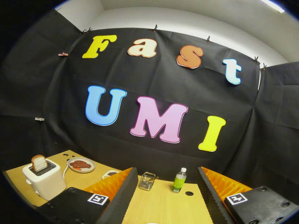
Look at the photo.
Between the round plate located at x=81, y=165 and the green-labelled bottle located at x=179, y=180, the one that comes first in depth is the green-labelled bottle.
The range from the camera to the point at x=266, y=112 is 66 cm.
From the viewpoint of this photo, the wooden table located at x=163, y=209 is 42 cm away.
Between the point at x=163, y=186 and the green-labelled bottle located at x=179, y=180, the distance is 15 cm.
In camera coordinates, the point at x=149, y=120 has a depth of 84 cm.
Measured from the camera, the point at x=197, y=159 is 80 cm away.
